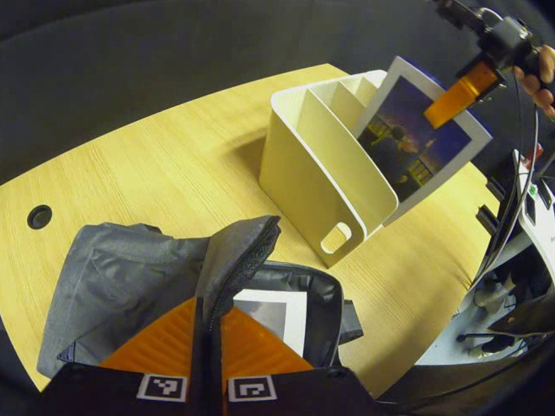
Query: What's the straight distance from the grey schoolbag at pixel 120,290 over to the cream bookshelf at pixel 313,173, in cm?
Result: 31.6
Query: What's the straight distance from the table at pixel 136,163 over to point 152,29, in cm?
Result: 29.2
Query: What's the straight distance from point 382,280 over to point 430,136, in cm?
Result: 27.2
